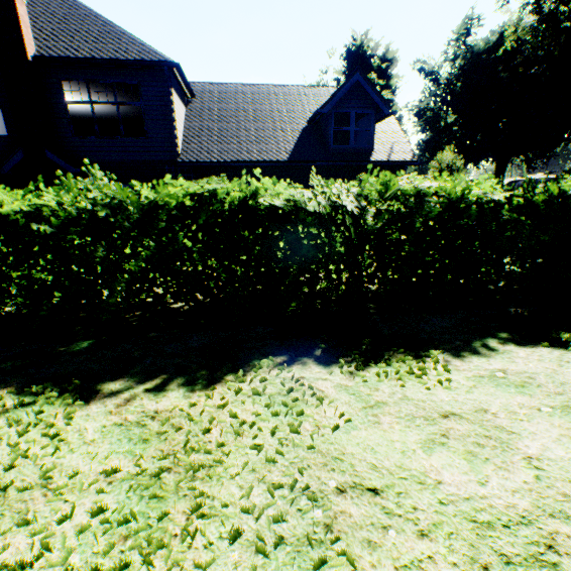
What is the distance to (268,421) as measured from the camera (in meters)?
2.99

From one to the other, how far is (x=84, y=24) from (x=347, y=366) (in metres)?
18.1

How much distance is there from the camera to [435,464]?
8.13ft

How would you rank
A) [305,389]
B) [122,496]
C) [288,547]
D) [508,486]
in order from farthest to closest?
1. [305,389]
2. [122,496]
3. [508,486]
4. [288,547]

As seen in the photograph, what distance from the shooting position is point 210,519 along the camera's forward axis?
2.25 meters

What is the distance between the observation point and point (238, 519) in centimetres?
221

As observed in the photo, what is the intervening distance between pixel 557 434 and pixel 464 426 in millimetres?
776

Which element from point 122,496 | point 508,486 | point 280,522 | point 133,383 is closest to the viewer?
point 280,522

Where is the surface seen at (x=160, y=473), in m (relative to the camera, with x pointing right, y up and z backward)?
(-1.04, -1.59, -2.70)

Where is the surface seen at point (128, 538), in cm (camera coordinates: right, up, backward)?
(-108, -174, -220)

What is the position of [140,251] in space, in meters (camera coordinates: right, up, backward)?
(-2.35, 0.54, -5.40)

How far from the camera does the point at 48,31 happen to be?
44.6ft

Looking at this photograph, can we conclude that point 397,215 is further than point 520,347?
Yes

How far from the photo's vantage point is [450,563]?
1.79m

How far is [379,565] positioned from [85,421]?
119 inches

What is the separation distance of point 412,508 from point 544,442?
1.47 metres

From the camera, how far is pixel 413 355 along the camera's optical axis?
4.24 meters

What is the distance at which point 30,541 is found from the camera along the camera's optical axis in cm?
227

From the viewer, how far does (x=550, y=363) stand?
3.90 meters

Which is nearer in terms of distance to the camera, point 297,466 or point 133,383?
point 297,466

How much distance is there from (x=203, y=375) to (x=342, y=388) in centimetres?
170

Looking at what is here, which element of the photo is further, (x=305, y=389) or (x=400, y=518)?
(x=305, y=389)

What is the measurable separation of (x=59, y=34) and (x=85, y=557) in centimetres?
1793
